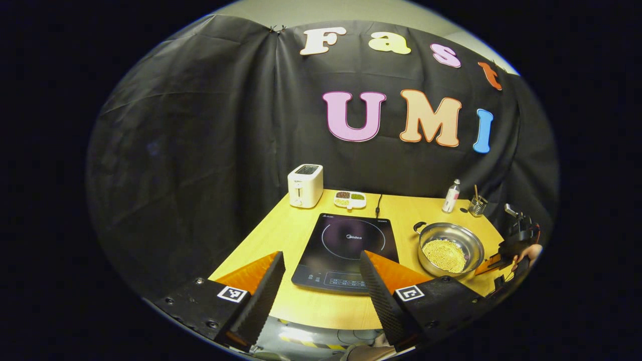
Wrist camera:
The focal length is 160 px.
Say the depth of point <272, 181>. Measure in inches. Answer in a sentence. The depth of point <272, 181> is 35.7 in.
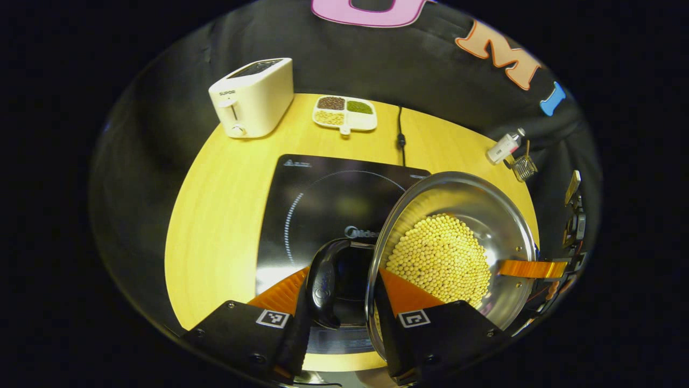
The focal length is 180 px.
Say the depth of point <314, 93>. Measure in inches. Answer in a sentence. The depth of point <314, 93> is 16.7 in.
